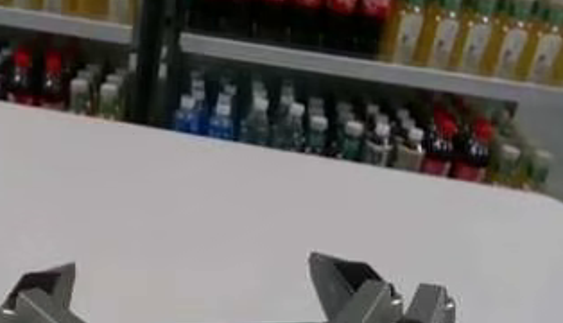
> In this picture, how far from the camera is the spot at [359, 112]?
About 148.2 centimetres.
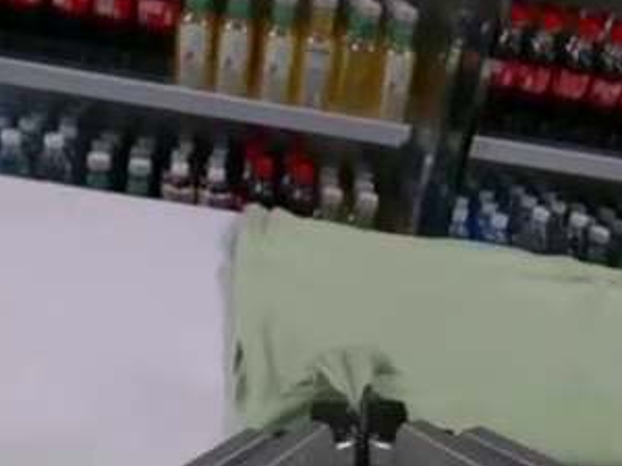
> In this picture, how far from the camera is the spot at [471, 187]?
About 149.6 centimetres.
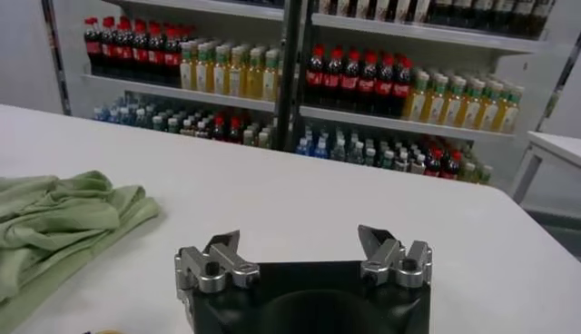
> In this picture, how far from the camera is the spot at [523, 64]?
About 125.7 centimetres.
